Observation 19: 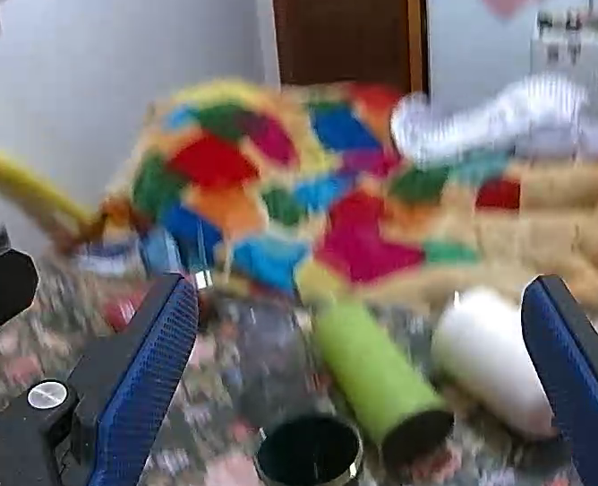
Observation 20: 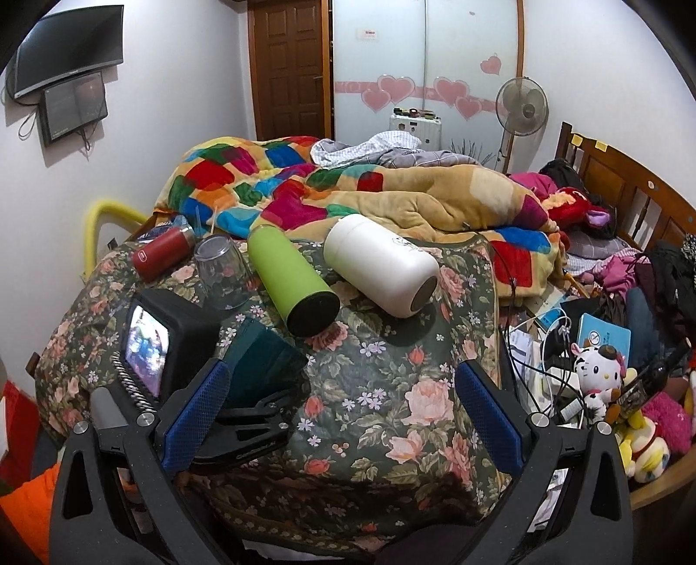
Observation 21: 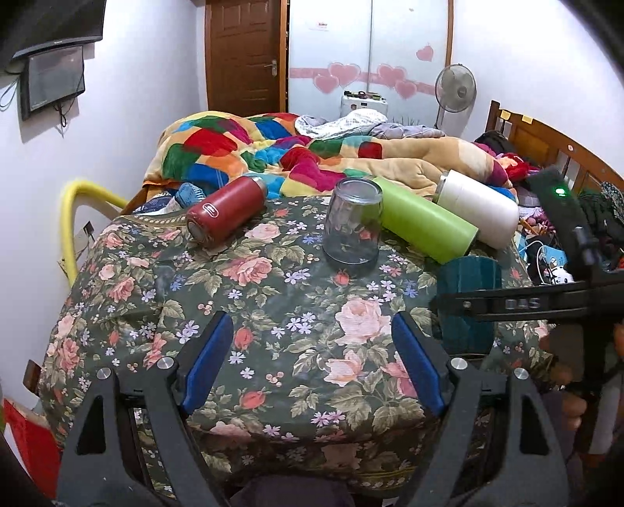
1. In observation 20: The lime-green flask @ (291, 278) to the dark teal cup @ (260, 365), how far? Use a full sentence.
distance from the lime-green flask @ (291, 278) to the dark teal cup @ (260, 365) is roughly 111 millimeters
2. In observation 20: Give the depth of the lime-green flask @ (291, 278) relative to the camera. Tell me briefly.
The lime-green flask @ (291, 278) is at a depth of 296 millimeters.
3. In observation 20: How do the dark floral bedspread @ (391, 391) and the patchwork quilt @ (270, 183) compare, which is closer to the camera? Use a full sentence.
Measured from the camera, the closer of the dark floral bedspread @ (391, 391) and the patchwork quilt @ (270, 183) is the dark floral bedspread.
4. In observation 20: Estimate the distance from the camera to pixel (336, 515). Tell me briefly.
The scene depth at pixel (336, 515) is 249 millimeters.
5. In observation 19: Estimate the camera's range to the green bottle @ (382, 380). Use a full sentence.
The green bottle @ (382, 380) appears at a camera distance of 445 millimeters.
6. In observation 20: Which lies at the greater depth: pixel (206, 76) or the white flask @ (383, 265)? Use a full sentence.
Of pixel (206, 76) and the white flask @ (383, 265), the camera is farther from pixel (206, 76).
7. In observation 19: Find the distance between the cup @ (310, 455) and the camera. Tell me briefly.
The cup @ (310, 455) appears at a camera distance of 393 millimeters.
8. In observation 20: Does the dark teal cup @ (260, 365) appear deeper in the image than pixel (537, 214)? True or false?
False
